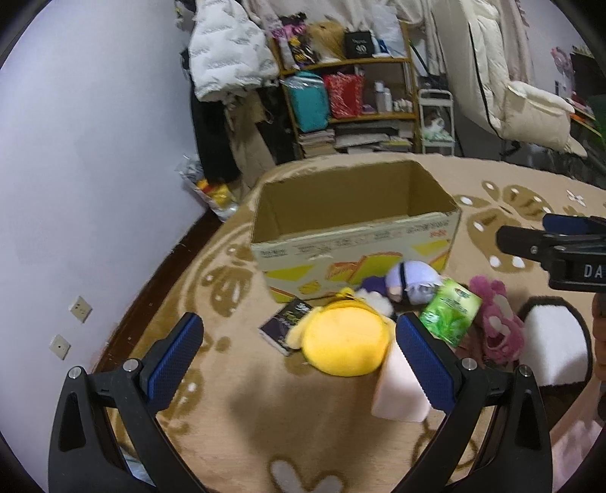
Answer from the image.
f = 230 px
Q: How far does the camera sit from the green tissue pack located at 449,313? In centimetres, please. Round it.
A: 19 cm
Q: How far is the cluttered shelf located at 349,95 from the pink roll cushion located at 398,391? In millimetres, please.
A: 1259 mm
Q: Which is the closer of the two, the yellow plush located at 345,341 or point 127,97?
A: The yellow plush located at 345,341
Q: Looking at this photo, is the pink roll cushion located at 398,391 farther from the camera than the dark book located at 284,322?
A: No
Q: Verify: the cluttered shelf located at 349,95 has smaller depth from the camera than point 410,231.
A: No
